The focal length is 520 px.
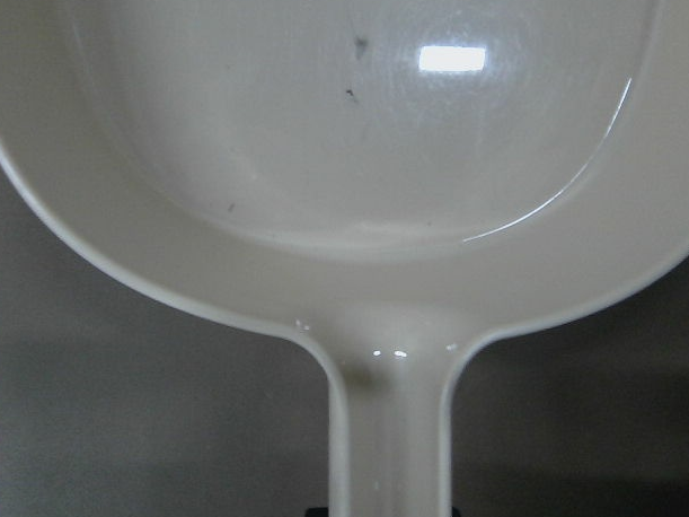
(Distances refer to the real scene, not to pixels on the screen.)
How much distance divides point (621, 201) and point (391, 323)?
0.085 m

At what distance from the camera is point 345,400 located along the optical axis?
0.459ft

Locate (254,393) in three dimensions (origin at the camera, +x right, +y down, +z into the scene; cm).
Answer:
(-4.3, 6.4, 24.9)

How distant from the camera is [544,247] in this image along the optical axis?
17.1 centimetres

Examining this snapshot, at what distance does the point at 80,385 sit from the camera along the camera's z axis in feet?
0.803

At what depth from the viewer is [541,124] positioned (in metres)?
0.184

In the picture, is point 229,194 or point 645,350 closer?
point 229,194

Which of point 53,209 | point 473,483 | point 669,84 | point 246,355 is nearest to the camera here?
point 53,209

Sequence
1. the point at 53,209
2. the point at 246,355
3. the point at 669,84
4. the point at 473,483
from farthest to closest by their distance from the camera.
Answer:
the point at 473,483, the point at 246,355, the point at 669,84, the point at 53,209

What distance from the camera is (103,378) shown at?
0.244m

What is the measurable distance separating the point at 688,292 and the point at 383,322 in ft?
0.575

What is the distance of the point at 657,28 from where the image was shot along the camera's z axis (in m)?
0.176

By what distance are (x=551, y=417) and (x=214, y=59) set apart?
0.726ft

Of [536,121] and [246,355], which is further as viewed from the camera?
[246,355]

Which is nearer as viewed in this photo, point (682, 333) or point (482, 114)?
point (482, 114)

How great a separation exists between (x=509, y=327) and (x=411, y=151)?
0.072 metres

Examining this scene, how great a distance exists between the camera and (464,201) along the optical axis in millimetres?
186

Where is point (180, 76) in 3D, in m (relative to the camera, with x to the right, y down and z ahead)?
(-0.056, -0.062, 0.179)

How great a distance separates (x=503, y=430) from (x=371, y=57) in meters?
0.187

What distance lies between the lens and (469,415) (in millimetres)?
256

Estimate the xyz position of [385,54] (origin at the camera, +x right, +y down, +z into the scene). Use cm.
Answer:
(1.4, -7.0, 17.9)

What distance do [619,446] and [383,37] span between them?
227 mm

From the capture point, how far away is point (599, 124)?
7.21 inches
